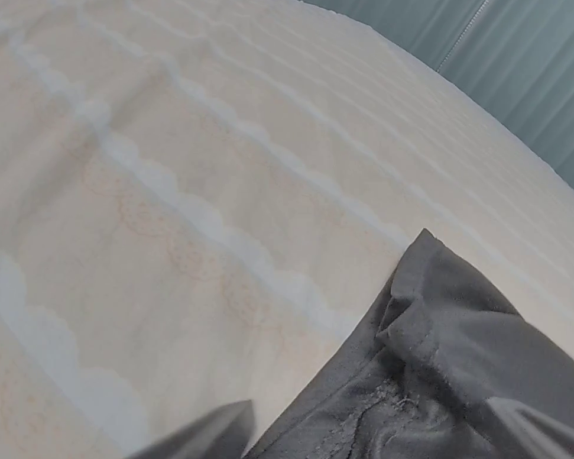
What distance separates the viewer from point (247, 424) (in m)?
0.086

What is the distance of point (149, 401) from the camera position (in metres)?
0.083

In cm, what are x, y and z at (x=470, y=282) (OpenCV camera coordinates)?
(9.6, 2.8, 14.2)

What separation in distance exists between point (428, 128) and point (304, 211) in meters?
0.300

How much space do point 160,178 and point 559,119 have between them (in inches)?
65.65

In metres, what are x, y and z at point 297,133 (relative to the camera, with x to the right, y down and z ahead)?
(0.005, -0.069, 0.219)

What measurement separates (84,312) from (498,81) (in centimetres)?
165.5

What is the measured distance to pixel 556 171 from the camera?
3.743ft

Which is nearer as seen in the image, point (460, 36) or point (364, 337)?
point (364, 337)

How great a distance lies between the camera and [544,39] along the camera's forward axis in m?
0.945

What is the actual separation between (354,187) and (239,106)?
10.0 centimetres

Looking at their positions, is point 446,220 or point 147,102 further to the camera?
point 446,220

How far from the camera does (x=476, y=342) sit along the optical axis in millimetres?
120

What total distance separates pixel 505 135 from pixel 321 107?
0.817 metres

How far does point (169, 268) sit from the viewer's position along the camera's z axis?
11.6 centimetres

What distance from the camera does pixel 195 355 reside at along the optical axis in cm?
9.7

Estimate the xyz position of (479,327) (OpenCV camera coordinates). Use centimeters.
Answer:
(9.3, 4.9, 12.7)

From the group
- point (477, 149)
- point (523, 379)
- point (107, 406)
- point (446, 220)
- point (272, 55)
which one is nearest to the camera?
point (107, 406)

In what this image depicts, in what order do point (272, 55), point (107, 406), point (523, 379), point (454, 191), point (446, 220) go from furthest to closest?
point (272, 55)
point (454, 191)
point (446, 220)
point (523, 379)
point (107, 406)

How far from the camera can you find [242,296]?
119 millimetres

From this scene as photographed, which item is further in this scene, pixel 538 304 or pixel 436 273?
pixel 538 304

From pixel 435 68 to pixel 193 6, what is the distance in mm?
1369

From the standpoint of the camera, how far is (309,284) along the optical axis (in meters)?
0.133
